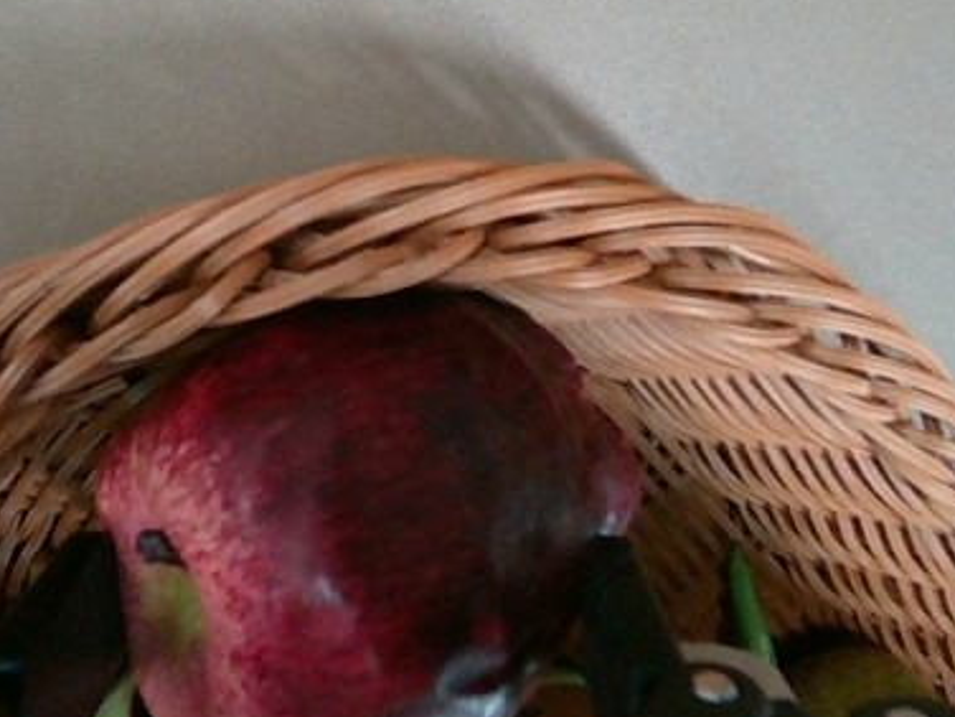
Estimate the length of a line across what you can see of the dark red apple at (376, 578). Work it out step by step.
True span: about 6.6 cm
Edges: (113, 541), (576, 606)
Apparent span = sqrt((576 - 113)^2 + (606 - 541)^2) = 468 px
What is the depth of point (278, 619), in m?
0.120
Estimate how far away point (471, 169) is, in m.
0.127
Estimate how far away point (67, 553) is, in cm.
14.3
